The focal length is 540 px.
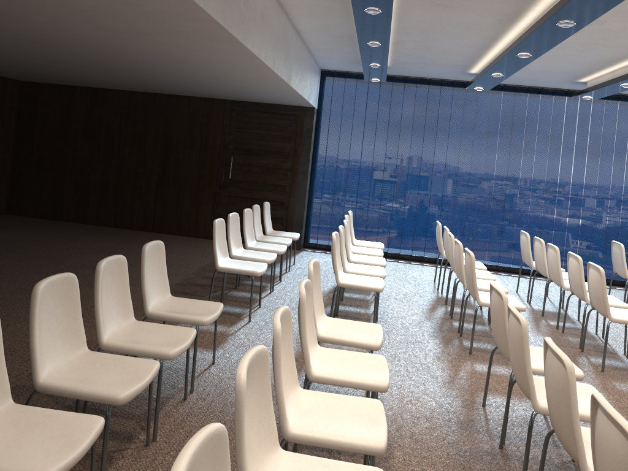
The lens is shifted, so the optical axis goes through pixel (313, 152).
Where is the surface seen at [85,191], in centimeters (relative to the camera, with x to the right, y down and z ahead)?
(-410, 69, 964)

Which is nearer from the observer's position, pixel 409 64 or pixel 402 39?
pixel 402 39

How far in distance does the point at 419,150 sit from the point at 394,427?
6.28 m

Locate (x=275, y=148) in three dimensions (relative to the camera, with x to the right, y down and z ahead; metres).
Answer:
(-0.67, -0.07, 9.28)

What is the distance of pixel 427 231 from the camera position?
913 centimetres

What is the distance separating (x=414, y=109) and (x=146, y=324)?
6720mm

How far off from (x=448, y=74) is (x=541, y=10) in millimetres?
3755

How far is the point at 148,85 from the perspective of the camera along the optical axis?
8357 mm

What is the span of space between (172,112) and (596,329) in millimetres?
7155

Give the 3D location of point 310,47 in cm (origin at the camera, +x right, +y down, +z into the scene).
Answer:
(-6, -149, 762)

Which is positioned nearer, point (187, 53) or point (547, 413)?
point (547, 413)

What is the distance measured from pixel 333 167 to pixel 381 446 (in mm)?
7243

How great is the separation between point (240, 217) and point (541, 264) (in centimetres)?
492

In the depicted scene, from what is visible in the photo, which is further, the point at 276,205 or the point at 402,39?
the point at 276,205

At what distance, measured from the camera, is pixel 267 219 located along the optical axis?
309 inches

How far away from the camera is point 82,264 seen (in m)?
6.65

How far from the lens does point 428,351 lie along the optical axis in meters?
4.77

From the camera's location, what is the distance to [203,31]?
4.00 metres

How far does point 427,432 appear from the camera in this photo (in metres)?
3.31

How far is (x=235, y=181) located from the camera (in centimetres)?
938

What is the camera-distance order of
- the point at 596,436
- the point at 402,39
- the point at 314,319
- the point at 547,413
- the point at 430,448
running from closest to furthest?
the point at 596,436 < the point at 547,413 < the point at 430,448 < the point at 314,319 < the point at 402,39

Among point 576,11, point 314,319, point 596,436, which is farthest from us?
point 576,11

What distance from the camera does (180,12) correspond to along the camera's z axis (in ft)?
11.5
